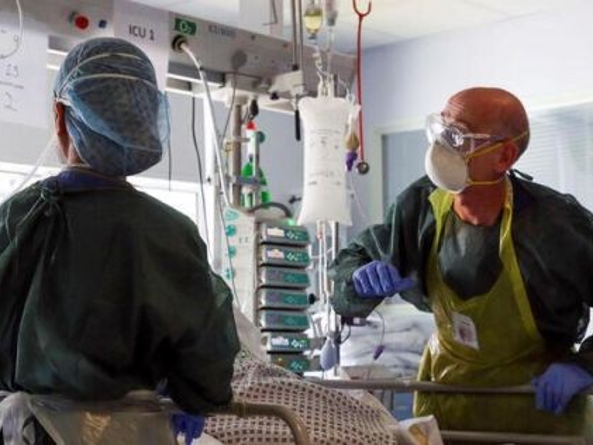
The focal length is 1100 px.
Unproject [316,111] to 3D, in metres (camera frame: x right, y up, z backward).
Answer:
(0.06, 0.34, -3.36)

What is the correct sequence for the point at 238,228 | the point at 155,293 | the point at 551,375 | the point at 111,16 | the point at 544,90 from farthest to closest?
the point at 544,90 > the point at 238,228 > the point at 111,16 > the point at 551,375 > the point at 155,293

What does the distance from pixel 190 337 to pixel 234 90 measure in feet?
5.76

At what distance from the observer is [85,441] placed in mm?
1736

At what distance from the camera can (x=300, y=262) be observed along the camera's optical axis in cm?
370

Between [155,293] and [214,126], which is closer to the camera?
[155,293]

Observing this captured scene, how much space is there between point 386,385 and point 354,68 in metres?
1.46

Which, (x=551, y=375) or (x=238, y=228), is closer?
(x=551, y=375)

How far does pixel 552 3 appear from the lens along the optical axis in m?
6.55

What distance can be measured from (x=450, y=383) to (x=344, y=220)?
80cm

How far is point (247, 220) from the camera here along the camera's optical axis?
351cm

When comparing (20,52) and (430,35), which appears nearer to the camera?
(20,52)

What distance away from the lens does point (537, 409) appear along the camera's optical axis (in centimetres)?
260

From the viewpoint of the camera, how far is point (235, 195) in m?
3.48

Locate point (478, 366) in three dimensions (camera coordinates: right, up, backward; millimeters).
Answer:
(451, -359, -2753)

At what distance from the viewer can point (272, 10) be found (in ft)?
11.7

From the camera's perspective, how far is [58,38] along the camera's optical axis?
295 centimetres

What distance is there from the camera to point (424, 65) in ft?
24.1

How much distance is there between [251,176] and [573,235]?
121cm

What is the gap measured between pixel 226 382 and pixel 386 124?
19.4 ft

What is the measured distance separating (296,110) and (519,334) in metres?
1.21

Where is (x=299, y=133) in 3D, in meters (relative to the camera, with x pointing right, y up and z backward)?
(0.01, 0.30, -3.67)

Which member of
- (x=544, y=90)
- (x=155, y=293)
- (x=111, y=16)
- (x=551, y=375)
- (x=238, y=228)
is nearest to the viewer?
(x=155, y=293)
